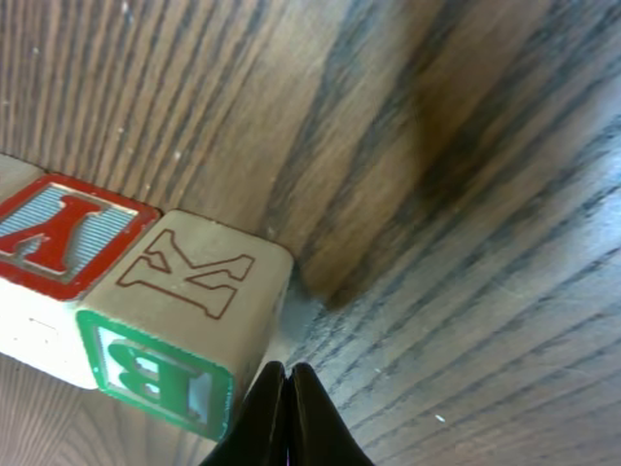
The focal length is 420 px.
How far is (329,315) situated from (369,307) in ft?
0.034

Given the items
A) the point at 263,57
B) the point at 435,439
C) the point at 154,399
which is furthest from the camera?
the point at 435,439

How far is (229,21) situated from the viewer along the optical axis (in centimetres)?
6.3

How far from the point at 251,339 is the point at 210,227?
0.026 m

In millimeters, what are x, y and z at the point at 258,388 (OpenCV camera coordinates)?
(-10, 29, 78)

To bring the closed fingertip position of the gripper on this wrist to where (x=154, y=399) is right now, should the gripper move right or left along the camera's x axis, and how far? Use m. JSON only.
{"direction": "left", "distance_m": 0.028}

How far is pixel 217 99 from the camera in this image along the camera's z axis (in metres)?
0.072

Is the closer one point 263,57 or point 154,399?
point 263,57

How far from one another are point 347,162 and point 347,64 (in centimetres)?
1.6

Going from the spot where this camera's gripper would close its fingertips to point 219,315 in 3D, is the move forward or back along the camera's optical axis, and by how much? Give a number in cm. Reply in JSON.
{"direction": "back", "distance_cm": 1.7}

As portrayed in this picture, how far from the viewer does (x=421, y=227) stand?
76 mm

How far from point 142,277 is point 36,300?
20 millimetres

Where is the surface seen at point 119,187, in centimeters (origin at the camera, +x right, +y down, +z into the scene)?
(-4.3, -1.0, 9.2)

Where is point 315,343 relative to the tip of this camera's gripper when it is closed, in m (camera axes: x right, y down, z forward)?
(0.007, -0.007, 0.010)

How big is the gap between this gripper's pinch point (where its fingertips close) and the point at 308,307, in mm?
18

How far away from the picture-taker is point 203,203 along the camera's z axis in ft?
0.288

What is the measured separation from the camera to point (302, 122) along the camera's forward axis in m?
0.070

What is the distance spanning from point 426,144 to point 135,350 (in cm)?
6.4

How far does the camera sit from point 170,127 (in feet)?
0.257

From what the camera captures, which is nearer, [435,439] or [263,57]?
[263,57]

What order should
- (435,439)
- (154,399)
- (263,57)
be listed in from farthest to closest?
(435,439)
(154,399)
(263,57)

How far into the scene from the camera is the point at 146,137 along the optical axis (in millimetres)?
81

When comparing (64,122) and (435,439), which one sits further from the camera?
(435,439)

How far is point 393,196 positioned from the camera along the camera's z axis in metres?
0.074

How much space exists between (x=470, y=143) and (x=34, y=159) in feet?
0.309

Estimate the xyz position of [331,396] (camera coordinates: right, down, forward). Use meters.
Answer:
(0.006, 0.046, 0.118)

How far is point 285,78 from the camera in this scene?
2.62 inches
